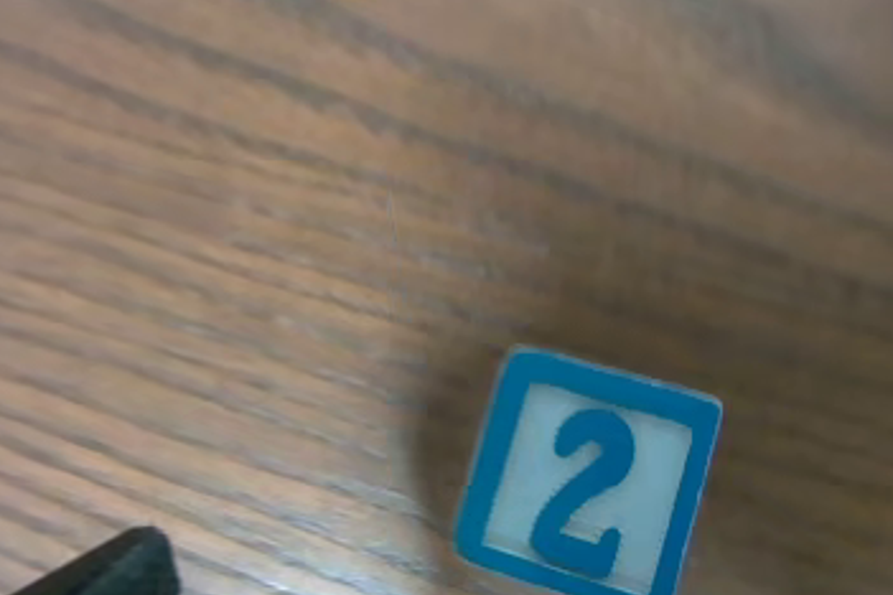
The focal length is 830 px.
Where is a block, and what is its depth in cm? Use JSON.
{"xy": [581, 504], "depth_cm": 10.7}
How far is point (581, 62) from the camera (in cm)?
15.3
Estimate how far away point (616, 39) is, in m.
0.15
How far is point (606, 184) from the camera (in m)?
0.15
